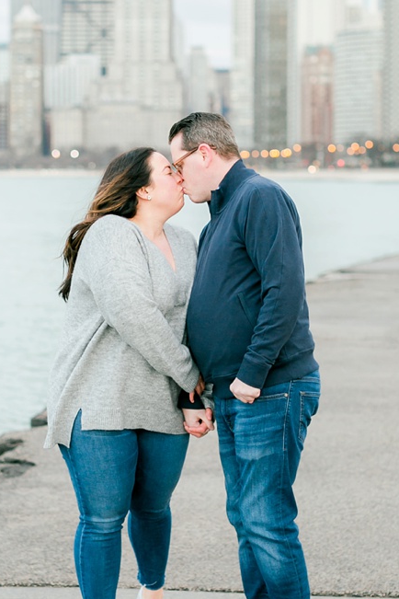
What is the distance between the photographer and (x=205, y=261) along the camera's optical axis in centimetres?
438

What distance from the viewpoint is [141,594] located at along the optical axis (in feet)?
15.7

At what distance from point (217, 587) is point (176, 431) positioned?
4.22 ft

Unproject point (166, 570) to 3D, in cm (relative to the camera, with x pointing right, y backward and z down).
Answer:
(-15, -584, 122)

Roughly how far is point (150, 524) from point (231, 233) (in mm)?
1151

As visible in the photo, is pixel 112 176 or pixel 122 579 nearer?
pixel 112 176

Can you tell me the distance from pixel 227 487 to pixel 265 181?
107 centimetres

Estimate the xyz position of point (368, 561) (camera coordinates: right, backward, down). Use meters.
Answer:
(0.76, -5.89, 1.18)

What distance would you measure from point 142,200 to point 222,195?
0.91ft

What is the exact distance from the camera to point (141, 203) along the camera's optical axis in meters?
4.45

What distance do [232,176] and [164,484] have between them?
1105 millimetres

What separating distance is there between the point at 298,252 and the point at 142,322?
0.56 metres

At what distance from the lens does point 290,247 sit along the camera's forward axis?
13.7 feet

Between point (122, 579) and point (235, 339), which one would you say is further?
point (122, 579)

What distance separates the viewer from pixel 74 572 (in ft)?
18.9

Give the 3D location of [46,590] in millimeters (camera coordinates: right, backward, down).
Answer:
(-649, -5509, 1230)

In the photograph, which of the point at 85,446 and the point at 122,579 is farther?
the point at 122,579

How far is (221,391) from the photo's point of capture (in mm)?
4417

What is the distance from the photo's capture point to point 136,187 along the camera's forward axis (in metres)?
4.42

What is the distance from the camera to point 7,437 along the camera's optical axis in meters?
10.1

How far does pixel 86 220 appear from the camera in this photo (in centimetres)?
443
